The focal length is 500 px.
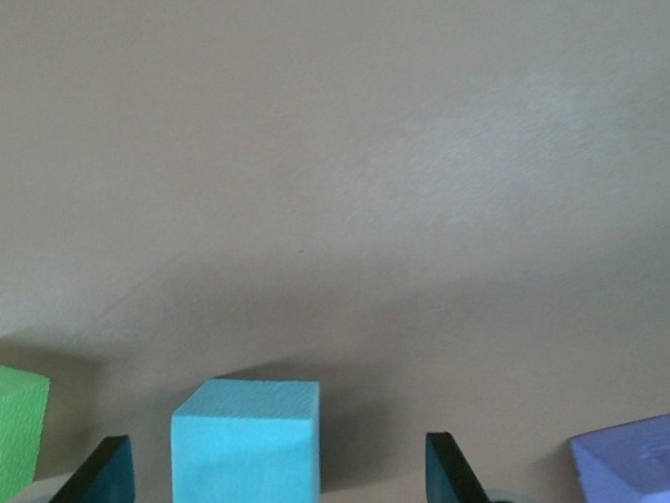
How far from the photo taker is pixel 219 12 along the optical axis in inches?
10.28

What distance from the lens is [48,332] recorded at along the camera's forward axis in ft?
0.877

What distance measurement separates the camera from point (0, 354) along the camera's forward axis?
26.9cm

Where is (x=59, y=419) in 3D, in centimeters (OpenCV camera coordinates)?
(-15.3, 9.4, 26.8)

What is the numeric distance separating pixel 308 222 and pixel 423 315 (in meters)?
0.076

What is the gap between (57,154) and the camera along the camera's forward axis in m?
0.266

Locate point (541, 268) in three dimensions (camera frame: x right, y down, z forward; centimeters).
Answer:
(10.5, 0.9, 25.7)

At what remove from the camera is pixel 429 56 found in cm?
25.8

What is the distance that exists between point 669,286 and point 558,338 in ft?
0.197

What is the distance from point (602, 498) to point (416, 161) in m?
0.181

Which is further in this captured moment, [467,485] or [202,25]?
[202,25]

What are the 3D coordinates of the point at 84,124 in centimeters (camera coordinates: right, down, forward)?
(-13.6, -6.9, 26.5)

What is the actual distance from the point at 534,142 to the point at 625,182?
0.049 meters

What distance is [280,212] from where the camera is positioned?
0.262 m

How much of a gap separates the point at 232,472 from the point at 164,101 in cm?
18.8

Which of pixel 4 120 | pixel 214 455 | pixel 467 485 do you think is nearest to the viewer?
pixel 467 485

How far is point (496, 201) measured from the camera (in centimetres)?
25.7

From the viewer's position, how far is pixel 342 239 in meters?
0.260

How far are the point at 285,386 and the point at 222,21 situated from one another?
0.634ft

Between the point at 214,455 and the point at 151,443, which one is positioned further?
the point at 151,443

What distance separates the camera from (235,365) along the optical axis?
0.264 meters

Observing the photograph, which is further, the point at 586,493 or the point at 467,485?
the point at 586,493

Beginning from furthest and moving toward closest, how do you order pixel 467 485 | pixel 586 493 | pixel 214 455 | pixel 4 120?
pixel 4 120, pixel 586 493, pixel 214 455, pixel 467 485
